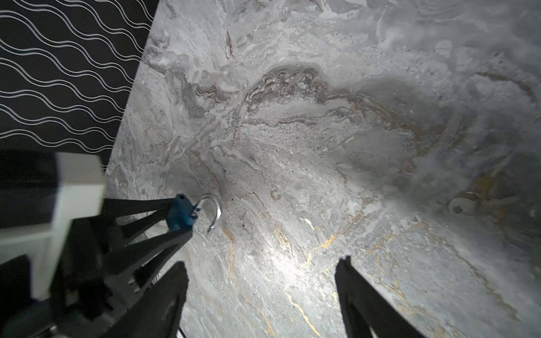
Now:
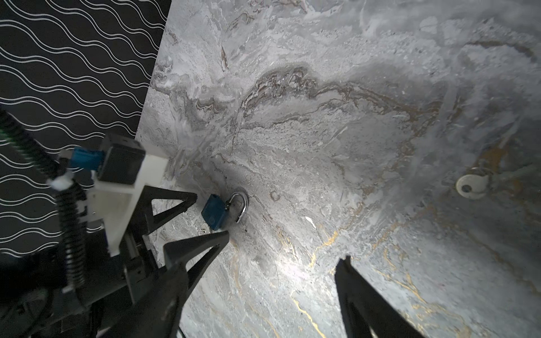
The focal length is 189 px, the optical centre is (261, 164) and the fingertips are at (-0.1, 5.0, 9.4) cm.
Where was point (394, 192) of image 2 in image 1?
[391, 205]
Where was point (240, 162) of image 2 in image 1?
[241, 157]
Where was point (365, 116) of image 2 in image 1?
[372, 129]
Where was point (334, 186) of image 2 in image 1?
[335, 192]
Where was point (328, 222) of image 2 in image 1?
[326, 226]
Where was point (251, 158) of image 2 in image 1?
[253, 154]
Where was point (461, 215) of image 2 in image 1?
[450, 233]
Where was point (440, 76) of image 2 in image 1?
[448, 101]
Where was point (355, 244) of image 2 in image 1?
[350, 249]
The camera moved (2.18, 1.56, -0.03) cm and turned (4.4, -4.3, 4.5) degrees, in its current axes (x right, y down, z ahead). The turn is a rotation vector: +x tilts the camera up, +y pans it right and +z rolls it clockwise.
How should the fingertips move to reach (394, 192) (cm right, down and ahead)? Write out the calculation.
Same point in image 1: (391, 205)
Lens distortion: small
Corrected for the turn = (391, 205) rotated by (-4.4, 4.3, -4.5) degrees = (420, 212)
Disparity in x = 420 - 394 = 26 px
Pixels from centre = 420 - 261 = 159 px
Depth = (focal length × move right - pixels from centre × move ahead) / disparity = (189 × 2.18 - 159 × (-0.03)) / 26 = (412.02 - (-4.77)) / 26 = 416.79 / 26 = 16.0 cm
Right of the camera ≈ 11.3 cm
Down from the camera ≈ 2.2 cm
Offset = (right, down, depth) - fingertips = (11.3, 2.2, 16.0) - (-0.1, 5.0, 9.4) = (11.4, -2.8, 6.6) cm
Between the fingers? no
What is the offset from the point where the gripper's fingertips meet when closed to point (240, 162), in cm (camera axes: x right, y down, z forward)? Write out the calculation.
Same point in image 1: (241, 157)
Lens distortion: small
Corrected for the turn = (241, 157) rotated by (-4.4, 4.3, -4.5) degrees = (255, 173)
Disparity in x = 255 - 240 = 15 px
Pixels from centre = 255 - 261 = -6 px
Depth = (focal length × move right - pixels from centre × move ahead) / disparity = (189 × 2.18 - (-6) × (-0.03)) / 15 = (412.02 - 0.18) / 15 = 411.84 / 15 = 27.5 cm
Right of the camera = (x - centre x) × depth / focal length = (240 - 261) × 27.5 / 189 = -3.1 cm
Down from the camera = (y - centre y) × depth / focal length = (162 - 164) × 27.5 / 189 = -0.3 cm
Offset = (right, down, depth) - fingertips = (-3.1, -0.3, 27.5) - (-0.1, 5.0, 9.4) = (-3.0, -5.3, 18.1) cm
Between the fingers? no
